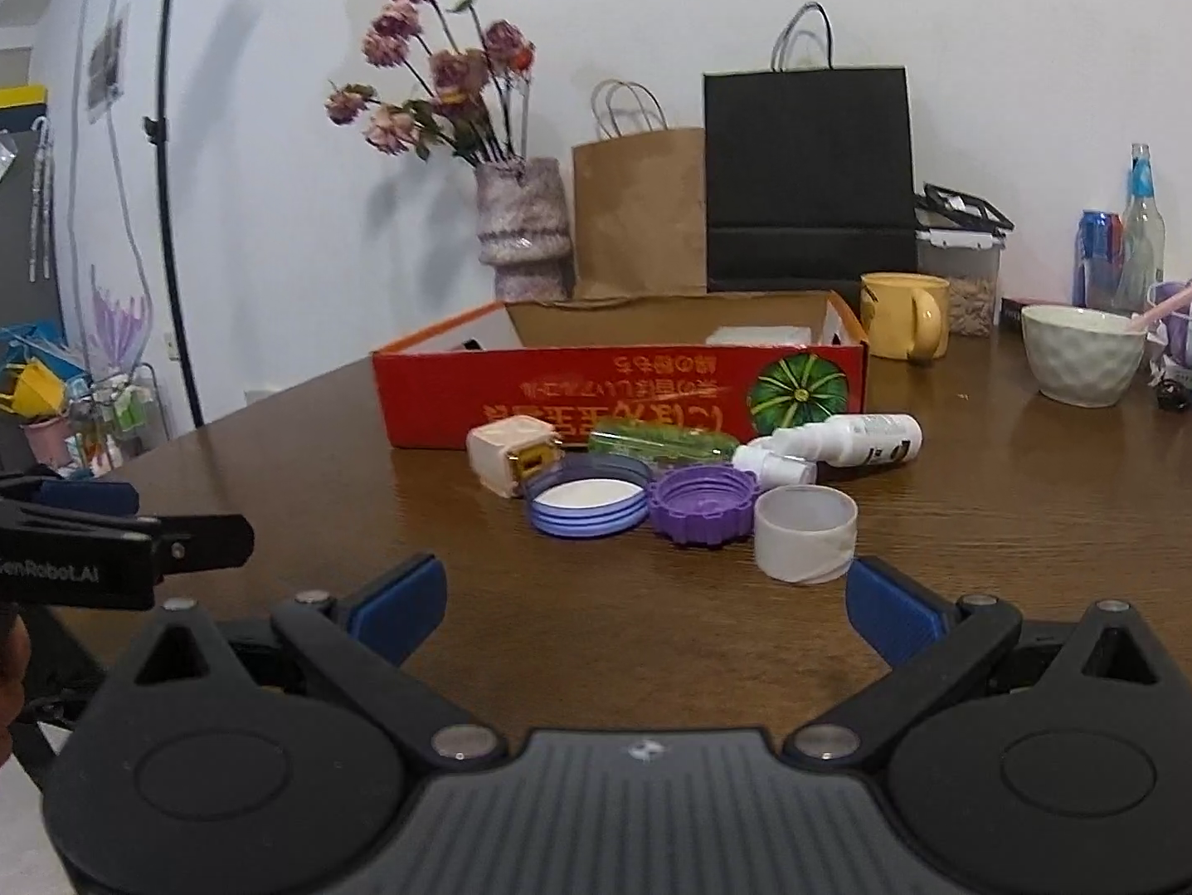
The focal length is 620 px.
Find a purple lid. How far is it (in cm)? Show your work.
Position in the image: (699, 503)
Edge pixels: (649, 505), (753, 505)
Size in the image = 753 - 649 = 104 px
Real size: about 4.7 cm
Depth = focal length * real size / size in the image = 620 * 4.7 / 104 = 28.0 cm
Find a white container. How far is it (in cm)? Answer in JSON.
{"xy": [962, 256], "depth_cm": 63.5}
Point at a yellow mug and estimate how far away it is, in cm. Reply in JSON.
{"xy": [902, 308], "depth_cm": 55.3}
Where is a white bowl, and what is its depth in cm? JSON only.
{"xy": [1082, 353], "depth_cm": 38.7}
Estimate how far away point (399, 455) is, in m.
0.41
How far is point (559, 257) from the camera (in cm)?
85.8
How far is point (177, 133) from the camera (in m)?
1.14
